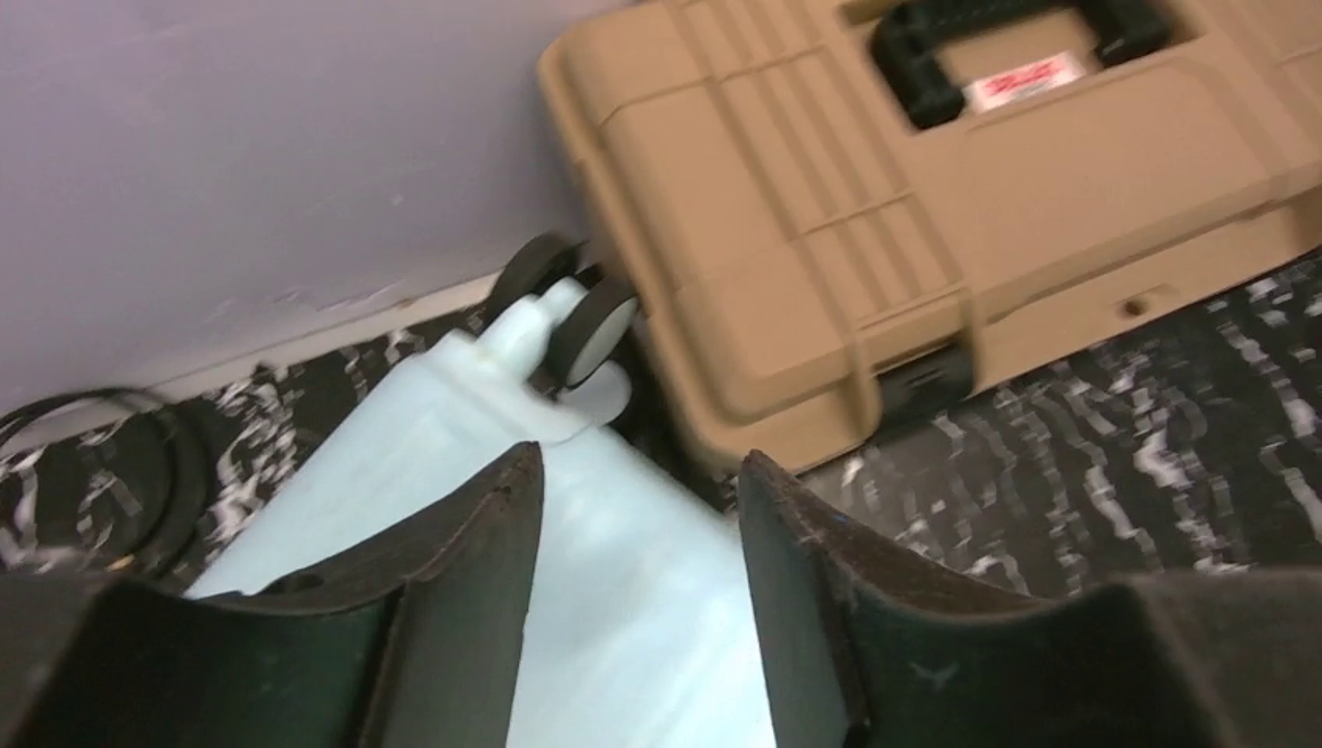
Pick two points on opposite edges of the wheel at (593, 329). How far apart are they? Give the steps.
Physical size ≈ 4.9 cm
Edge pixels: (551, 376), (631, 289)
Size in the image = √((631 - 551)² + (376 - 289)²) = 118 px
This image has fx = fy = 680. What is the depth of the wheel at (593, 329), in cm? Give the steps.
Depth = focal length × physical size / size in the image = 680 × 4.9 / 118 = 28.2 cm
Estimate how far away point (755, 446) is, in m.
0.286
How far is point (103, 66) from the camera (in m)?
0.270
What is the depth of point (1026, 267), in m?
0.288
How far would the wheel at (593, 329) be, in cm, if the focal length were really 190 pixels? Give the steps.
Depth = focal length × physical size / size in the image = 190 × 4.9 / 118 = 7.9 cm
